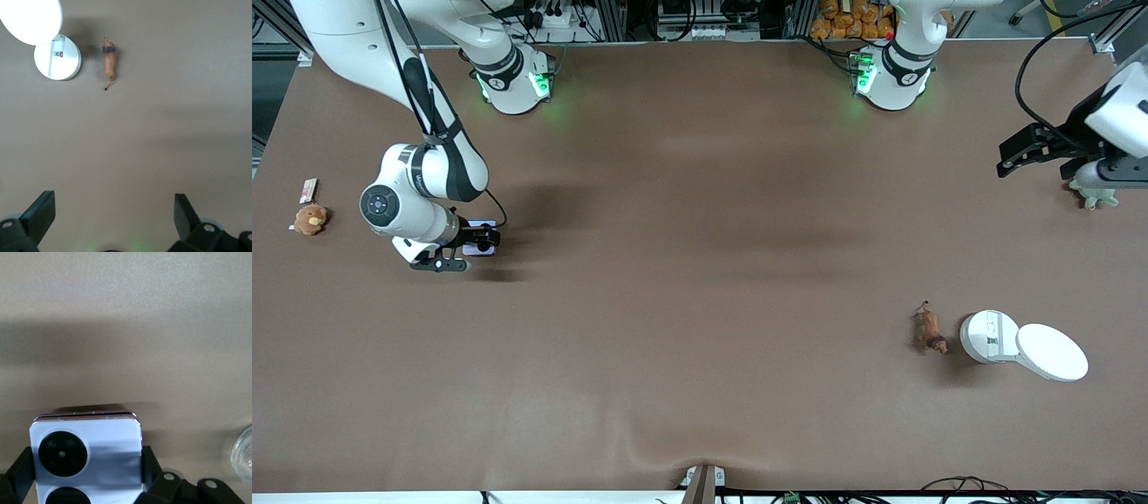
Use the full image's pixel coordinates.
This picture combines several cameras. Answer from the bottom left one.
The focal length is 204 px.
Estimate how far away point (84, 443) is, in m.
0.133
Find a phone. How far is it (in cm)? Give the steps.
Position in the image: (85, 459)
Opposite edges: (34, 459), (141, 456)
Span in the image = √((141 − 34)² + (459 − 456)²) = 107 px
Real span ≈ 7.1 cm
Depth = focal length × real span / span in the image = 204 × 7.1 / 107 = 13.5 cm
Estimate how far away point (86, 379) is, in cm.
14.8
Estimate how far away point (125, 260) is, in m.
0.124
